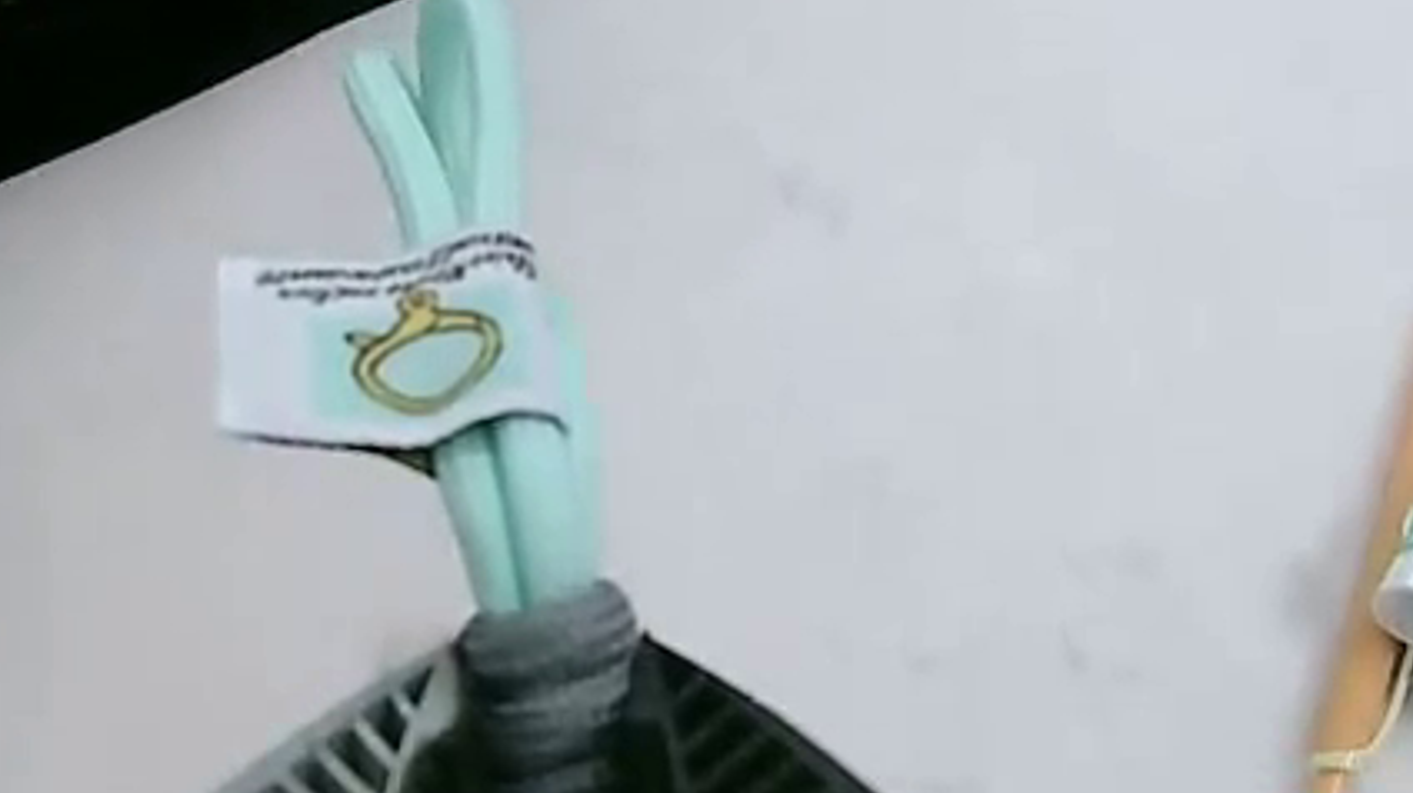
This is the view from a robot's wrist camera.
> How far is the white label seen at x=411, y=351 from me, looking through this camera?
It's 5 in away.
